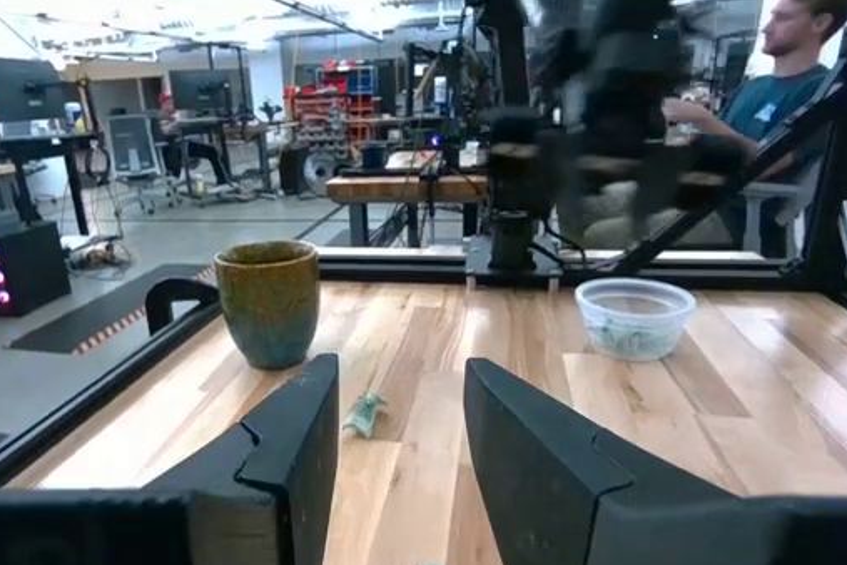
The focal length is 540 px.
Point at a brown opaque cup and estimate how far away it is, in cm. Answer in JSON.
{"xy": [264, 269], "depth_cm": 49.7}
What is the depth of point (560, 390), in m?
0.480
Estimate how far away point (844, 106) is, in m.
0.576
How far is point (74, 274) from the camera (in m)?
4.117
